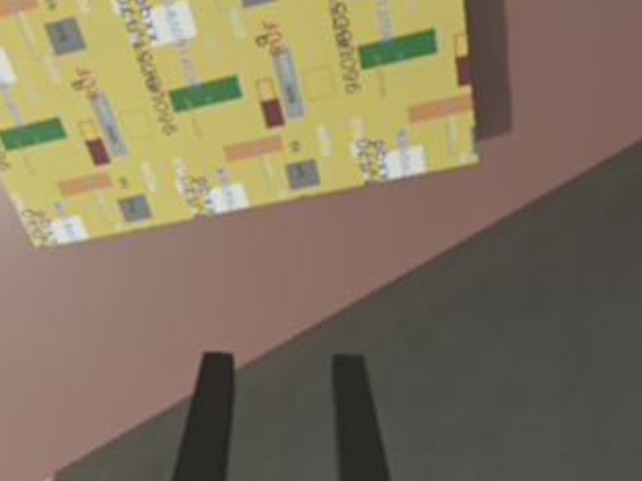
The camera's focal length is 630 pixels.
The estimated depth of the book @ (210, 13) from the camera is twenty-nine centimetres.
Point (295, 266) sits thirty-eight centimetres from the camera.
The z-distance from the camera to point (7, 167) is thirty-two centimetres.
Taking depth into account, point (118, 270) and the book @ (210, 13) are seventeen centimetres apart.
Seen from the camera, of point (118, 270) and point (1, 52) the further one is point (118, 270).
